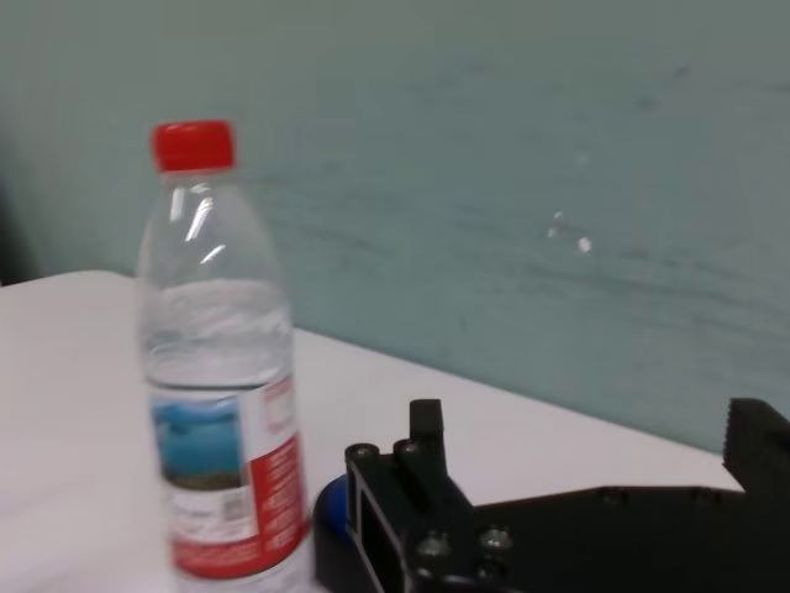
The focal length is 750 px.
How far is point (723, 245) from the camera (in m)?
0.45
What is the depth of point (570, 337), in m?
0.54
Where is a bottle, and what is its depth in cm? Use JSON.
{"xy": [222, 370], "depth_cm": 30.2}
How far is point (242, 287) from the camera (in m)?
0.30
